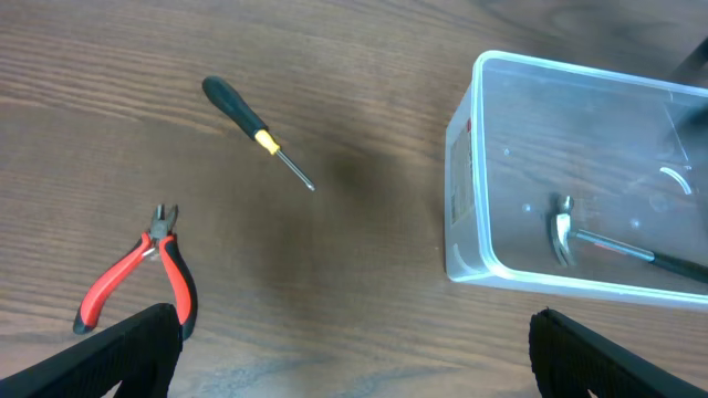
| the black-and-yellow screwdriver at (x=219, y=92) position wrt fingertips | 132 millimetres left / 13 millimetres up / 284 millimetres forward |
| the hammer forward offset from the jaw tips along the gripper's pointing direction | 218 millimetres |
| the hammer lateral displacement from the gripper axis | 318 millimetres right |
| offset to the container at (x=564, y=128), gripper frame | 224 millimetres right / 29 millimetres down / 309 millimetres forward |
